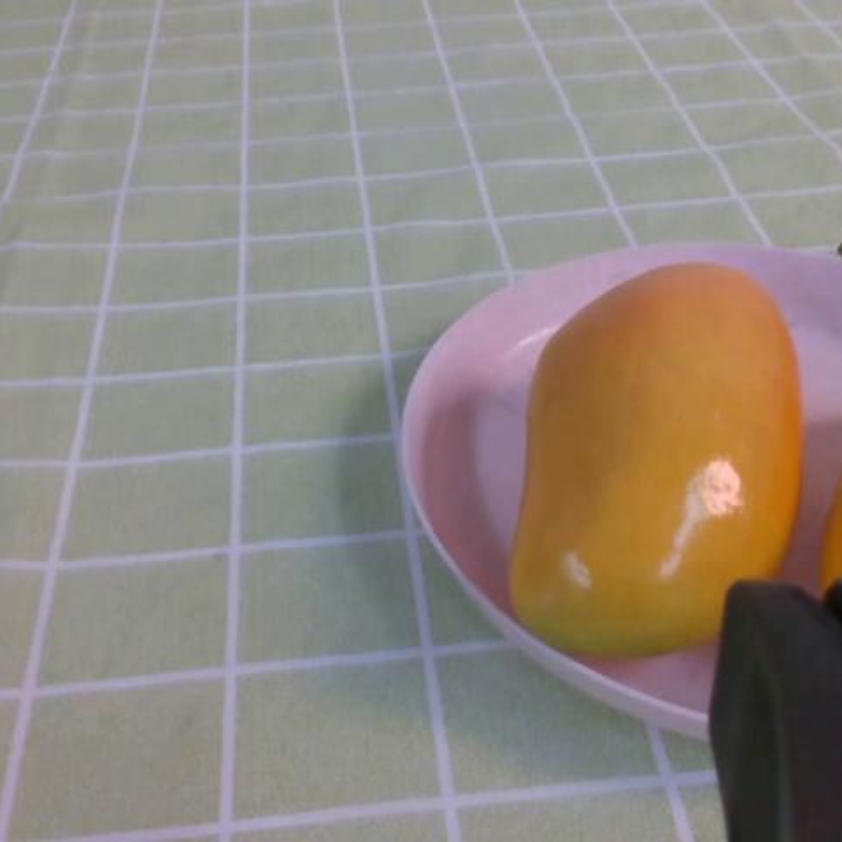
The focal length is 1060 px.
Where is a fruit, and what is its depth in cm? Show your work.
Position in the image: (663, 421)
Edges: (527, 444), (799, 476)
Size in pixels = √((799 - 527)² + (476 - 444)²) = 274 px
Physical size ≈ 6.2 cm
Distance from the camera = focal length × physical size / size in pixels = 1060 × 6.2 / 274 = 24.0 cm
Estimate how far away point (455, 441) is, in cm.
31.0
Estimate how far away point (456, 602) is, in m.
0.274
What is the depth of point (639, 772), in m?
0.237
